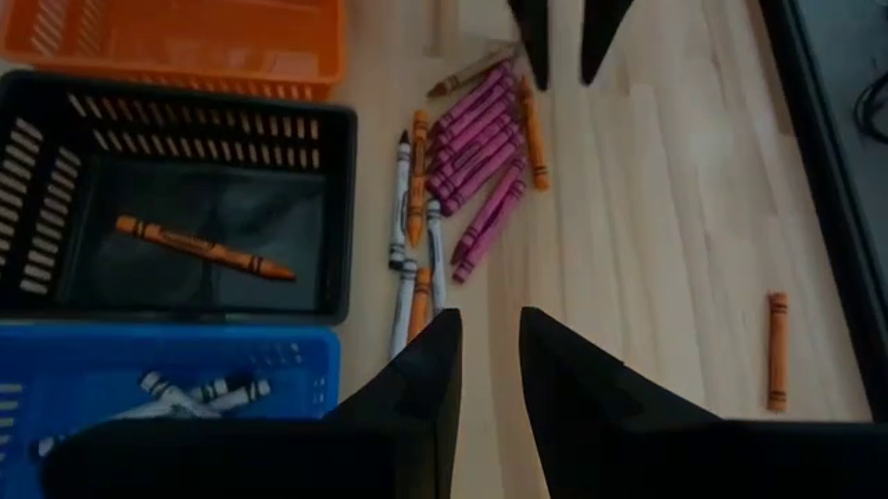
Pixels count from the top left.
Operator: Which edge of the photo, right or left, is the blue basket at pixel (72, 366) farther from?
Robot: right
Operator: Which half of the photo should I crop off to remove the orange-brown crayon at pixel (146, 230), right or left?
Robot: left
